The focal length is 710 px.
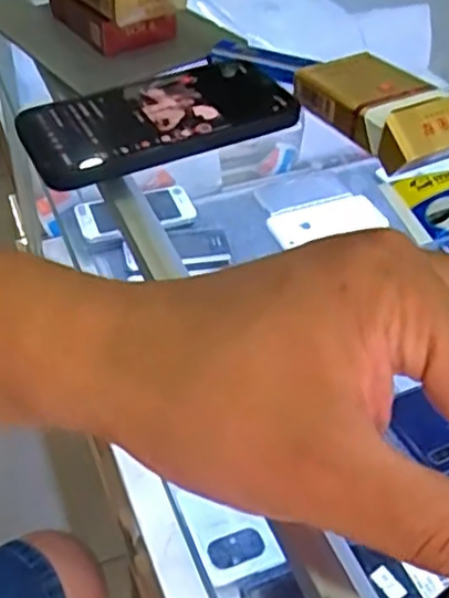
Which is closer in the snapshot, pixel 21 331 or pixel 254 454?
pixel 254 454

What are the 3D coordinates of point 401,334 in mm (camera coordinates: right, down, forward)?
(43, 8, 179)

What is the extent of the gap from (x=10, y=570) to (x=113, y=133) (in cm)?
41.5

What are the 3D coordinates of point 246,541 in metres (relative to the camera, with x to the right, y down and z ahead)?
(0.013, 0.163, 0.502)

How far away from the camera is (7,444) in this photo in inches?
49.93

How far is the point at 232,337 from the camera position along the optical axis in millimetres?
180

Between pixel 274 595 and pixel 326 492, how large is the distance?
0.34 meters

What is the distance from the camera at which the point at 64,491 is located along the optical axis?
49.45 inches

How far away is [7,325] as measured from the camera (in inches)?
8.04

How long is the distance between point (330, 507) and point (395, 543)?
17 mm

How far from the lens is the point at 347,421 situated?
0.17 m

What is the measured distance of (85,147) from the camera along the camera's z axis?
35.4 cm

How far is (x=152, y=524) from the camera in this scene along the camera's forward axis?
1.749 ft

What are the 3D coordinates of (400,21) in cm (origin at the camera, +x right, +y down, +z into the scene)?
(19.7, -31.2, 78.1)

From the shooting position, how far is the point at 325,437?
17.4cm

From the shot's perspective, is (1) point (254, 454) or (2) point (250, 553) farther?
(2) point (250, 553)

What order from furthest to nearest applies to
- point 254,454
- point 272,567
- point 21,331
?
1. point 272,567
2. point 21,331
3. point 254,454

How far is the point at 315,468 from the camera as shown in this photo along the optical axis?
17.4 centimetres

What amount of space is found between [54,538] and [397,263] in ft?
1.80

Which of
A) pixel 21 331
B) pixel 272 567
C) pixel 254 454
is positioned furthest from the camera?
pixel 272 567

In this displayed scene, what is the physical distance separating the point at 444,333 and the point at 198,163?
21.5 cm

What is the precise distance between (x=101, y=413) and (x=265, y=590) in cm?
33.5
